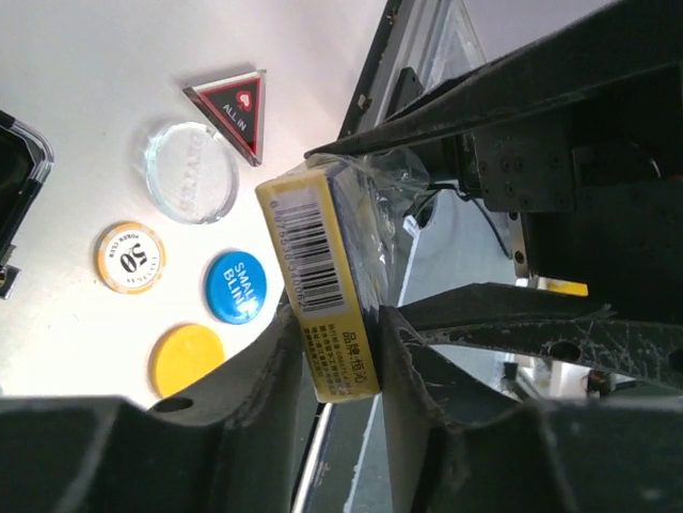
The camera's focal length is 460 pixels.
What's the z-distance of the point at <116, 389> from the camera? Around 9.9 in.
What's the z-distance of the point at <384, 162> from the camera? Around 6.7 in.
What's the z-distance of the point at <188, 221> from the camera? Around 11.1 in.
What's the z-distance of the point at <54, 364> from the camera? Around 8.9 in.
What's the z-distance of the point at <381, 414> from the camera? Around 18.2 in.
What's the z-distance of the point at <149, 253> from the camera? Around 10.5 in.
